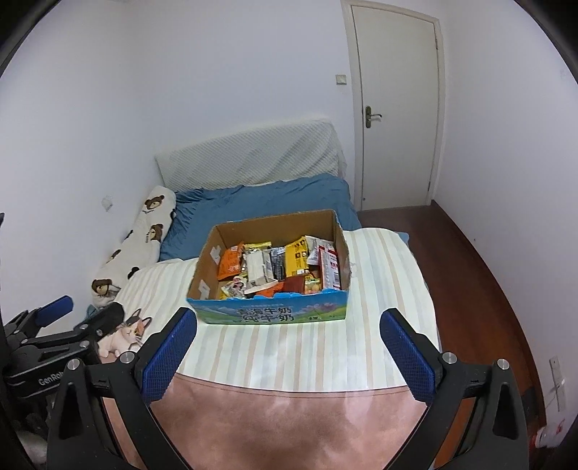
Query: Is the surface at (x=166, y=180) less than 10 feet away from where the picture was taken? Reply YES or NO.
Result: YES
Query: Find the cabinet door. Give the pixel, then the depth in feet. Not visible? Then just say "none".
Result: none
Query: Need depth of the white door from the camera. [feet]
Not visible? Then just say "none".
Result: 4.7
